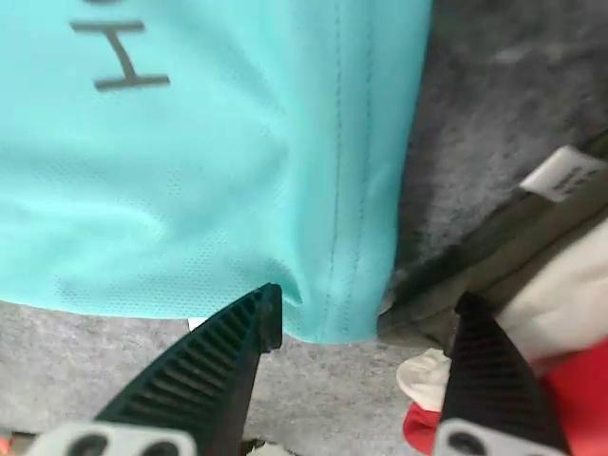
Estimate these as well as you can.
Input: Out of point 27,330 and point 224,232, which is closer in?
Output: Point 224,232 sits closer.
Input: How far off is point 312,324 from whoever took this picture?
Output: Close to 13 cm.
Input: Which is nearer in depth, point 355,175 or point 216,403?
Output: The nearer one is point 216,403.
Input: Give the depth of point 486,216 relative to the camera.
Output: Looks like 13 cm.
